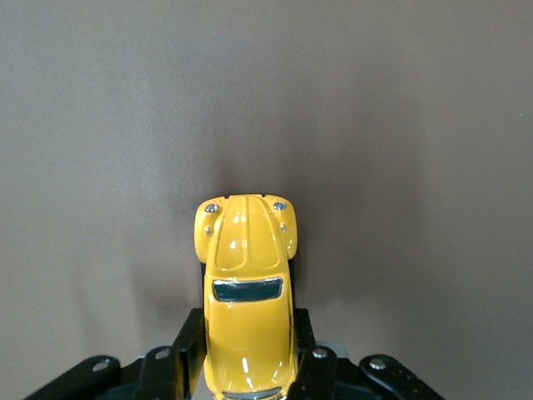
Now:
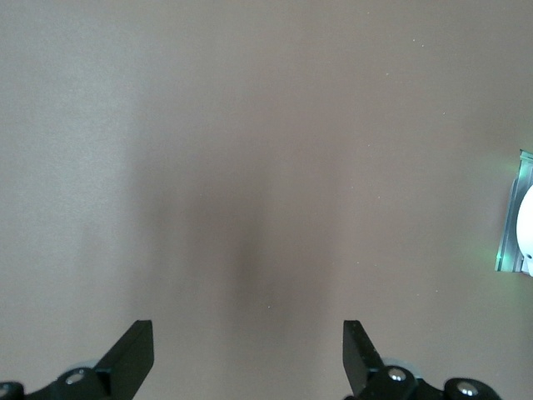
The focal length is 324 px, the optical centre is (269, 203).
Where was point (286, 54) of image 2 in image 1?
[432, 131]
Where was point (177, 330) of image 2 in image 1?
out of view
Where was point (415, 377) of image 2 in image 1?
on the gripper
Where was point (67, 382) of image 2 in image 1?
on the gripper
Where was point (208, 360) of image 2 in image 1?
out of view
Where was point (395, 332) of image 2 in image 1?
out of view
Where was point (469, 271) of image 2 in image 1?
out of view
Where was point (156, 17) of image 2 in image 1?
[170, 159]
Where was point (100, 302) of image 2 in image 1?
out of view
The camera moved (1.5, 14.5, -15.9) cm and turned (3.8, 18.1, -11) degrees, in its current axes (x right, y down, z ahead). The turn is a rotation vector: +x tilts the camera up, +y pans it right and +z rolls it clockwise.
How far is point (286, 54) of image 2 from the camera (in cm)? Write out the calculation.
In image 1: (432, 131)
Lens distortion: small
With the camera's turn undone = (432, 131) rotated by (-3.8, -18.1, 11) degrees = (325, 179)
Shift in y = 179 - 54 = 125 px
Pixels from centre = 179 - 203 = -24 px
Depth = (focal length * move down - pixels from centre * move ahead) / shift = (324 * 14.5 - (-24) * (-15.9)) / 125 = (4698 - 381.6) / 125 = 4316.4 / 125 = 34.5 cm
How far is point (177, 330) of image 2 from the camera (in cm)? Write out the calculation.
In image 1: out of view, so can't triangulate
Depth by eye ≈ 32.7 cm
